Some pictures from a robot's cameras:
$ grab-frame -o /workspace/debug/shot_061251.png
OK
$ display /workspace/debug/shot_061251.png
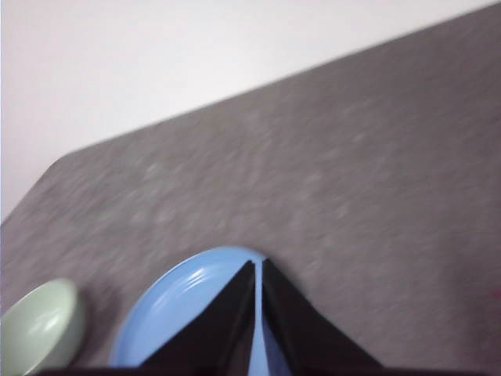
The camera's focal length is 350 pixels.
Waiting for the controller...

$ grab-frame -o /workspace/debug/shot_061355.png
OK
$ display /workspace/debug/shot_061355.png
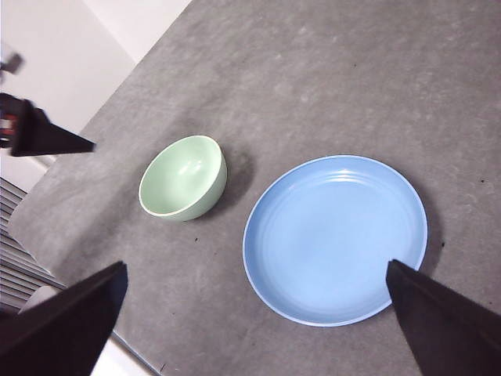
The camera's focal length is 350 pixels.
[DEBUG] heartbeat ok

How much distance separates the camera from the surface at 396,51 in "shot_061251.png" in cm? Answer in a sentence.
Seen from the camera, the surface at 396,51 in "shot_061251.png" lies at a depth of 61.9 cm.
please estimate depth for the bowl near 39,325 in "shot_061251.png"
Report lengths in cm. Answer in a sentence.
The photo places the bowl near 39,325 in "shot_061251.png" at a depth of 48.4 cm.
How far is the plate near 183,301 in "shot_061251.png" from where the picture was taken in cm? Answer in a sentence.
Along the camera's viewing axis, the plate near 183,301 in "shot_061251.png" is 40.5 cm out.
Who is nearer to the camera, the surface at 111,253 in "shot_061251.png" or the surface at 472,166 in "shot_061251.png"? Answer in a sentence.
Of the surface at 111,253 in "shot_061251.png" and the surface at 472,166 in "shot_061251.png", the shallower in depth is the surface at 472,166 in "shot_061251.png".
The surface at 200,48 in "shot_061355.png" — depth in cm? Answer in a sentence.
The z-distance from the camera to the surface at 200,48 in "shot_061355.png" is 78.8 cm.
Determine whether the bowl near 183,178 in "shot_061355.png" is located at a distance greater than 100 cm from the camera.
nope
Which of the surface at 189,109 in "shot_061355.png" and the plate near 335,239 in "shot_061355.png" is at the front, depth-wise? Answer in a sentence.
The nearer to the camera, of the surface at 189,109 in "shot_061355.png" and the plate near 335,239 in "shot_061355.png", is the plate near 335,239 in "shot_061355.png".
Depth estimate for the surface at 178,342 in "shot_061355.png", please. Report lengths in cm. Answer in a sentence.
From where the picture was taken, the surface at 178,342 in "shot_061355.png" is about 41.2 cm away.
